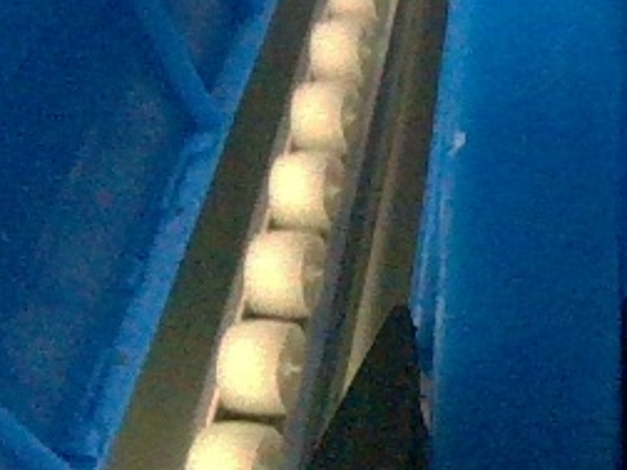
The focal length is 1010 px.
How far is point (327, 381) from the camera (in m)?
0.349
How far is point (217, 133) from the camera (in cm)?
38.7
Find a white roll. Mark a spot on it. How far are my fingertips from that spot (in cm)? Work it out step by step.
Where the fingertips would meet: at (505, 341), depth ≈ 10.0 cm
White roll: at (262, 351), depth ≈ 33.5 cm
Forward = object depth - fingertip depth = 33.5 - 10.0 = 23.5 cm
Right of the fingertips ≈ -6.0 cm
Down from the fingertips ≈ 5.7 cm
Total distance = √(forward² + right² + down²) = √(23.5² + (-6.0)² + 5.7²) = 24.9 cm
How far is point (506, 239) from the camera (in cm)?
8.5
